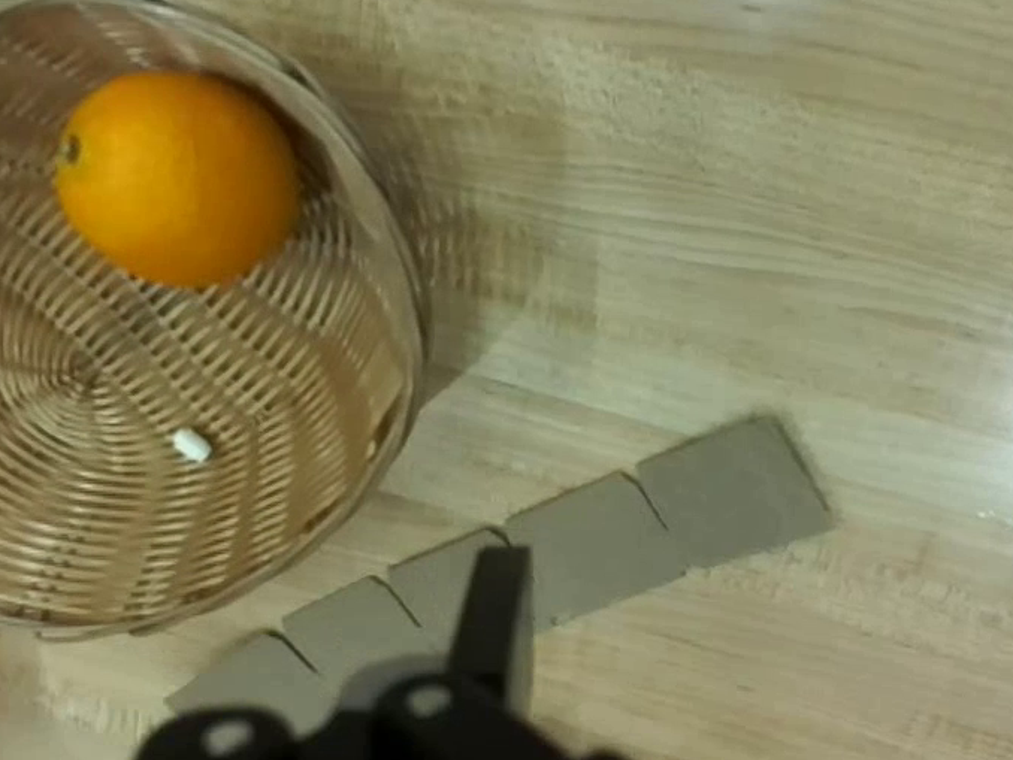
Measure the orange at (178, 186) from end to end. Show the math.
Real size ≈ 5.3 cm
Edge pixels: (169, 287), (189, 72)
Size in the image = √((189 − 169)² + (287 − 72)²) = 216 px
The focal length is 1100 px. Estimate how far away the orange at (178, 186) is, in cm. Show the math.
Depth = focal length × real size ÷ size in the image = 1100 × 5.3 ÷ 216 = 27.0 cm
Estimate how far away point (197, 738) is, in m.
0.103
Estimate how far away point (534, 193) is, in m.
0.310
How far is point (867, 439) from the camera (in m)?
0.329
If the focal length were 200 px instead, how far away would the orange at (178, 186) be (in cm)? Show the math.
Depth = focal length × real size ÷ size in the image = 200 × 5.3 ÷ 216 = 4.9 cm
